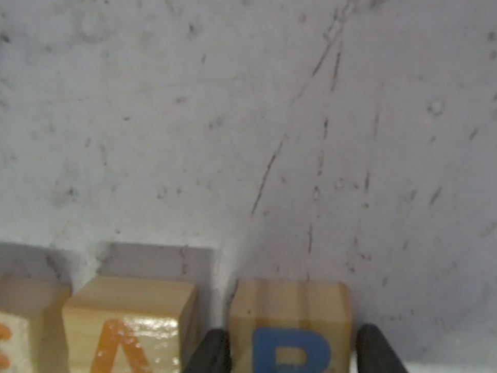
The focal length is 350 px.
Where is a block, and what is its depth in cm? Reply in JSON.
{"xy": [290, 318], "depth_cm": 8.4}
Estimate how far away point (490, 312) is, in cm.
9.4
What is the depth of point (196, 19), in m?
0.08
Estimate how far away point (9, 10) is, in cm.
8.6
